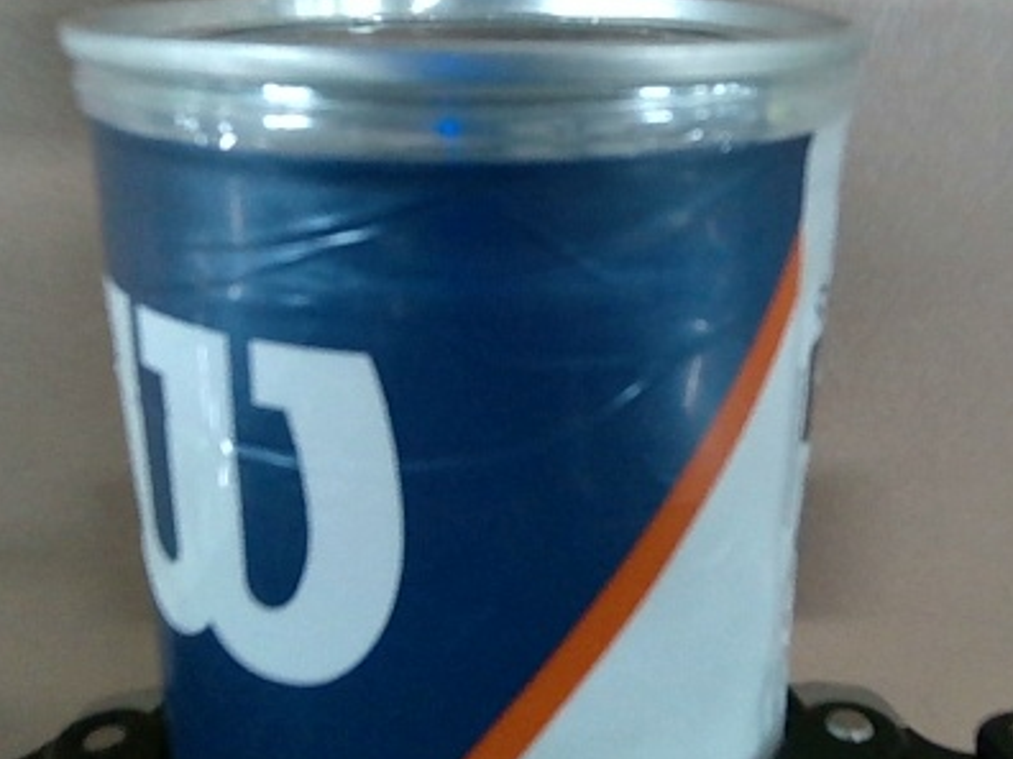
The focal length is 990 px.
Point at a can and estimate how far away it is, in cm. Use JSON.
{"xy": [469, 259], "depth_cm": 8.4}
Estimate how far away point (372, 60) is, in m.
0.08
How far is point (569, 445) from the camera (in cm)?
8.8
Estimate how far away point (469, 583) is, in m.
0.09
